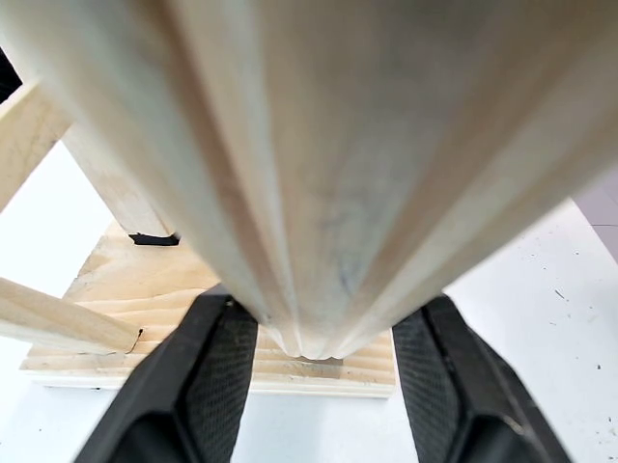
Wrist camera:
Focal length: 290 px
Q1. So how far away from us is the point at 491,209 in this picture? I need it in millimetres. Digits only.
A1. 45

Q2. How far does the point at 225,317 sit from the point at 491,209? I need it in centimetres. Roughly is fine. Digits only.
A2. 6

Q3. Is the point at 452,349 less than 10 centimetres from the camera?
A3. yes

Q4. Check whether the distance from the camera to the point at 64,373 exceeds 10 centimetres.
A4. yes

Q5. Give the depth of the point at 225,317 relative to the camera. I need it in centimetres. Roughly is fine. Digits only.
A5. 7

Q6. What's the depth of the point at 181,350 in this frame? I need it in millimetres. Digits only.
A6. 60

